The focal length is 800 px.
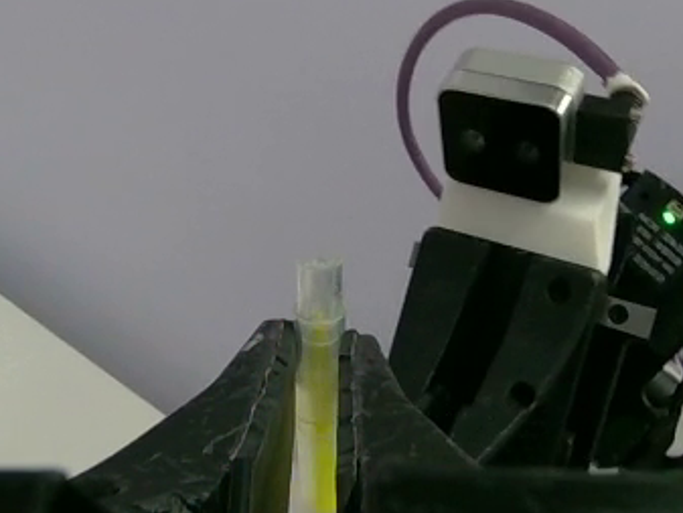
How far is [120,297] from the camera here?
2.535 feet

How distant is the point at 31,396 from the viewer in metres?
0.65

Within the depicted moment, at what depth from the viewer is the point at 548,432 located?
234 millimetres

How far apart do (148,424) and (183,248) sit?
16.5cm

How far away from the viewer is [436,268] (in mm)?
251

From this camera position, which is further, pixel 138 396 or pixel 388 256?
pixel 138 396

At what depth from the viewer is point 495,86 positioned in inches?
9.51

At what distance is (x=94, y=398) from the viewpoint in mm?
706

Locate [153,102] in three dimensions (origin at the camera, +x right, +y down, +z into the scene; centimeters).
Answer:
(-17.1, -13.9, 72.3)

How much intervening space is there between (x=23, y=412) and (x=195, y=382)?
7.49 inches

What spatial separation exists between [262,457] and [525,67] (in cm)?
19.1

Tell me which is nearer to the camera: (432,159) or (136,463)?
(136,463)

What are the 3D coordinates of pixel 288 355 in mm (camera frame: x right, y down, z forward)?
(-9, 16, 132)

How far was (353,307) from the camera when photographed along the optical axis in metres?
0.75

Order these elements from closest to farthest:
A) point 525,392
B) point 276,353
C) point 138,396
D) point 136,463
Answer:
point 136,463 → point 276,353 → point 525,392 → point 138,396

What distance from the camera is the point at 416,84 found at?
2.260 feet

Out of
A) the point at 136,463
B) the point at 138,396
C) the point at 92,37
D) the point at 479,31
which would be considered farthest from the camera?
the point at 138,396

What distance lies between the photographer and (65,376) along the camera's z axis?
70.2 cm

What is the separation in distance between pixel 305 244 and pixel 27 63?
30.2cm

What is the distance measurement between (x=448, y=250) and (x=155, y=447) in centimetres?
17.3

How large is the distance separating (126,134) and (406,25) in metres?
0.27

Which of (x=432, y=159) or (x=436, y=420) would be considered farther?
(x=432, y=159)

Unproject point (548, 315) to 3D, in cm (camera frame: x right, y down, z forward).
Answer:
(6.1, 1.7, 23.3)
